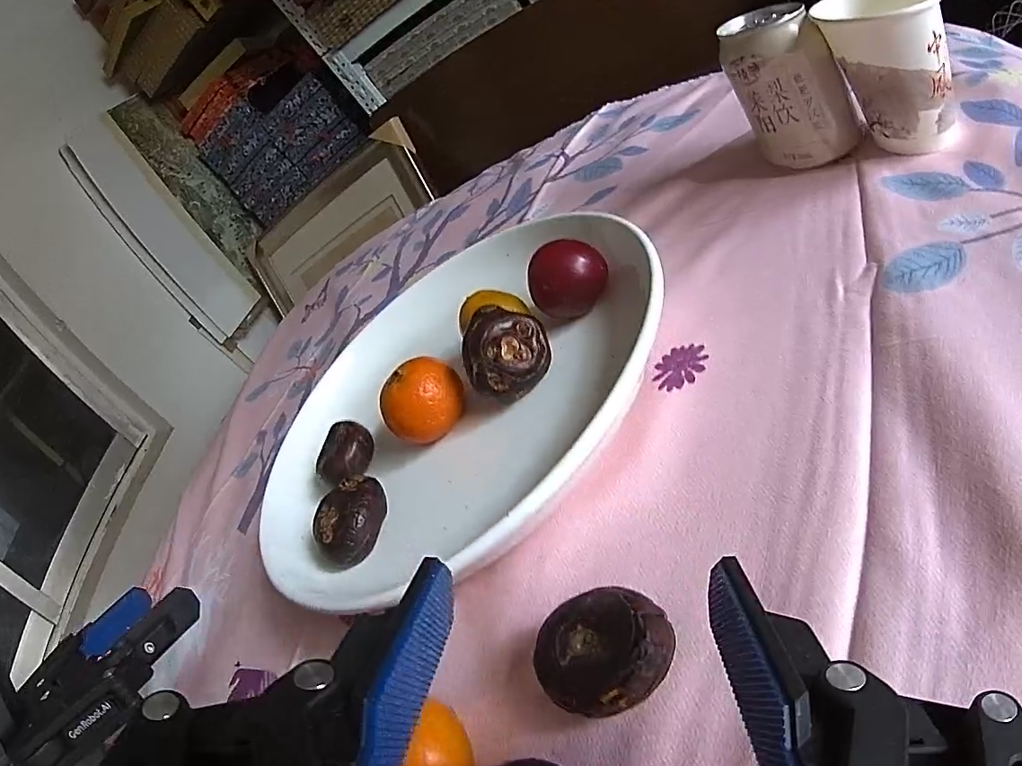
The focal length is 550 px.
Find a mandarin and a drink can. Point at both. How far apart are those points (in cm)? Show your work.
Mandarin: at (422, 400), depth ≈ 25.8 cm
Drink can: at (785, 86), depth ≈ 23.6 cm
Difference across the image ≈ 24.7 cm
Depth difference = 25.8 − 23.6 = 2.2 cm
Straight-line distance = √(difference across the image² + depth difference²) = √(24.7² + 2.2²) = 24.8 cm
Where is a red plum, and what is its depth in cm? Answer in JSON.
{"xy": [568, 277], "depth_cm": 26.1}
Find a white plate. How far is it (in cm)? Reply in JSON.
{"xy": [561, 481], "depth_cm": 17.6}
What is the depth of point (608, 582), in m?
0.186
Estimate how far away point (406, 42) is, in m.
0.976
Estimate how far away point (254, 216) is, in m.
1.409
